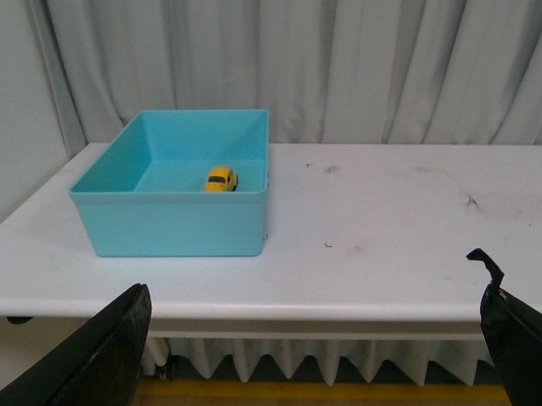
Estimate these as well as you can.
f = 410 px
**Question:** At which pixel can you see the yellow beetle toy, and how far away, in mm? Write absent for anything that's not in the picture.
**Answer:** (220,177), 637mm

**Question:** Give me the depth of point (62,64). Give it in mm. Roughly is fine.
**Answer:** about 727mm

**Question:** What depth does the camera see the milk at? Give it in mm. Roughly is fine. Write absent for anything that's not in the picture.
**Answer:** absent

